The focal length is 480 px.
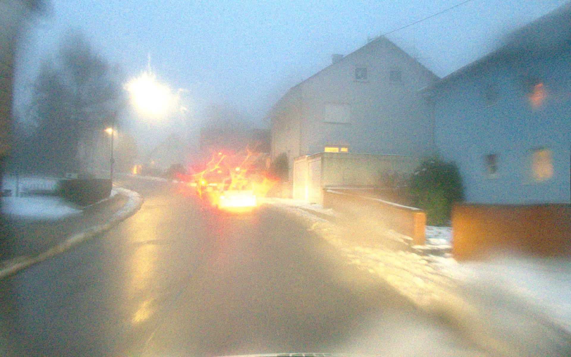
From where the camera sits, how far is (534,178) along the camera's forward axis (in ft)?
55.8

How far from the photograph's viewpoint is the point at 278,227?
1430 centimetres

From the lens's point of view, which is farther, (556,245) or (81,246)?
(81,246)

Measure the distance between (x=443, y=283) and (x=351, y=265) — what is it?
1.84 meters

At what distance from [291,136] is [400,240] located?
24277 mm

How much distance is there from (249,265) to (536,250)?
513 centimetres

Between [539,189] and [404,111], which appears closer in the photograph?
[539,189]

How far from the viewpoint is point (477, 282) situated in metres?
6.79

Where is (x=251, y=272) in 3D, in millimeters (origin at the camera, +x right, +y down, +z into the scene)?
(-610, 1473, 7624)

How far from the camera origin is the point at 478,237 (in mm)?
8433

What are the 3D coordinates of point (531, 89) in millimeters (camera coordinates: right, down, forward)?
(8603, -2919, 17162)

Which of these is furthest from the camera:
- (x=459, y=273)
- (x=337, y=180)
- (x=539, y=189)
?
(x=337, y=180)

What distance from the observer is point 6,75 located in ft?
32.6

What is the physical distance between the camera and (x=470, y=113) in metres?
21.0

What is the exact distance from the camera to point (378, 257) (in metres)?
8.88

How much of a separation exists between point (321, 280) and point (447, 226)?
31.9 ft

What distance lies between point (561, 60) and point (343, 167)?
1057 cm

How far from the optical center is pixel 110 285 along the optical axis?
22.1ft

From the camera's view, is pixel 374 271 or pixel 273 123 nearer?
pixel 374 271

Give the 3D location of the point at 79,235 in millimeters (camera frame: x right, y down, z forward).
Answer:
(-4840, 1311, 11015)

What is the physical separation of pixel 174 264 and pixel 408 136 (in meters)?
26.9

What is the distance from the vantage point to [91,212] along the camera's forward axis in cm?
1889

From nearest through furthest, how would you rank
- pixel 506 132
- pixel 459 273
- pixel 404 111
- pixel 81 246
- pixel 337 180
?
pixel 459 273, pixel 81 246, pixel 506 132, pixel 337 180, pixel 404 111
